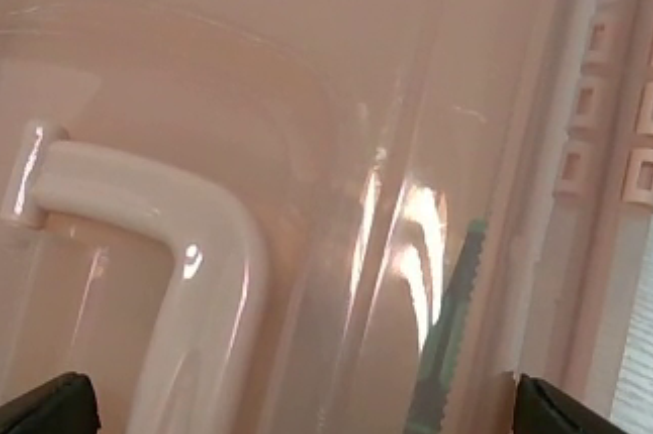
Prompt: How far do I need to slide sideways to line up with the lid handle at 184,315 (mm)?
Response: The lateral shift required before the jaws line up with the lid handle at 184,315 is 21 mm left.

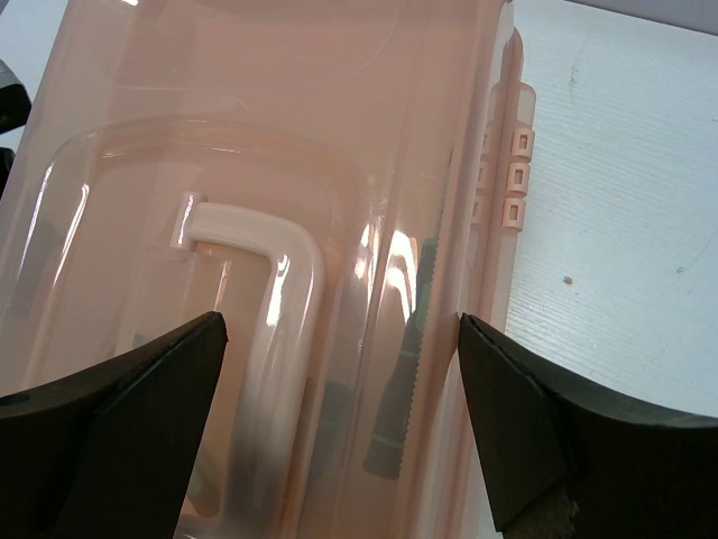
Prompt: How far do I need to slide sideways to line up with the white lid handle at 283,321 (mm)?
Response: The lateral shift required before the jaws line up with the white lid handle at 283,321 is 18 mm left.

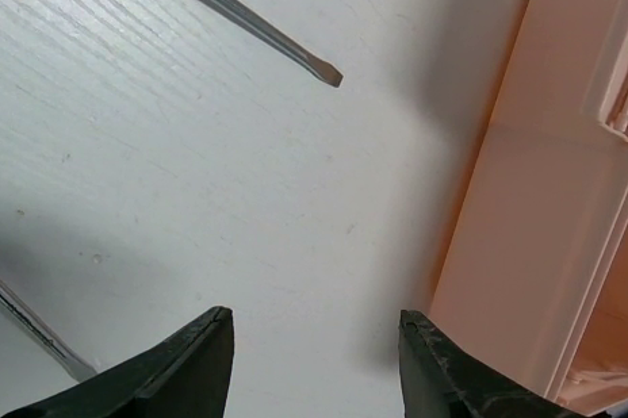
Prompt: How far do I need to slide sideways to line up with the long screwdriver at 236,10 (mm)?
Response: The lateral shift required before the jaws line up with the long screwdriver at 236,10 is 35 mm left.

